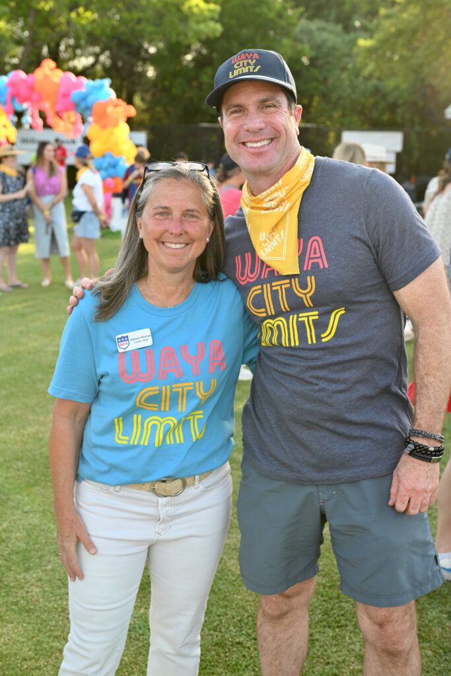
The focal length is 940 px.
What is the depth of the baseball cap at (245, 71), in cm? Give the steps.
Edges: (205, 99), (296, 88)
Real span ≈ 19.0 cm
Span in the image = sqrt((296 - 205)^2 + (99 - 88)^2) = 92 px
Distance from the camera = focal length * real span / span in the image = 940 * 19.0 / 92 = 194.1 cm
